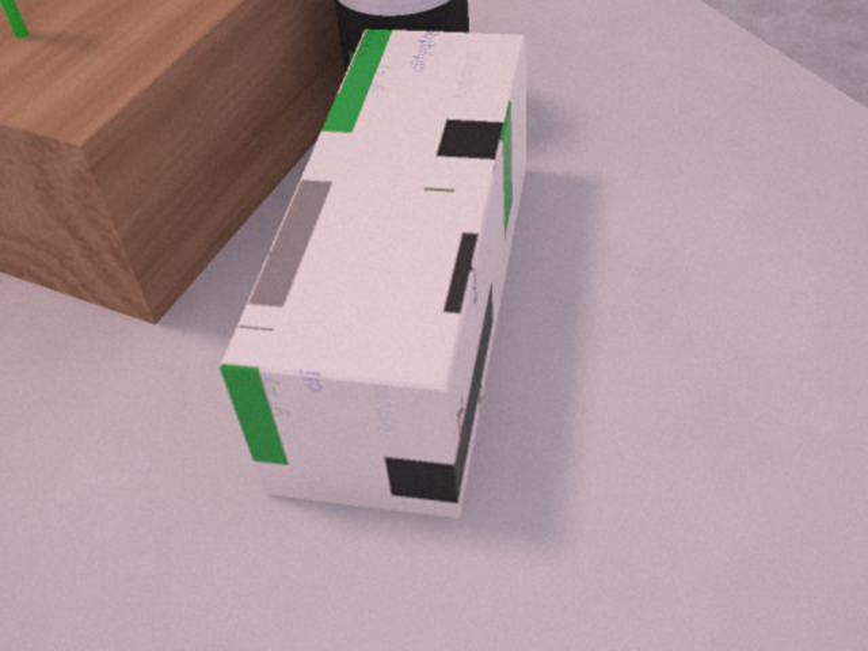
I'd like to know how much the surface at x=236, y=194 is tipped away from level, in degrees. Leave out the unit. 90
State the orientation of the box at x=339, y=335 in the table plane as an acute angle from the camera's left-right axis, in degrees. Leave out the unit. 80
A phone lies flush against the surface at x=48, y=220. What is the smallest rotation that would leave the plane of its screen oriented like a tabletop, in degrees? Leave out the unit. 90
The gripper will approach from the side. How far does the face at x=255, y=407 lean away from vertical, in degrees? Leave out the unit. 0
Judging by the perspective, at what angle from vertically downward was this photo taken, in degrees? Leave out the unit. 43
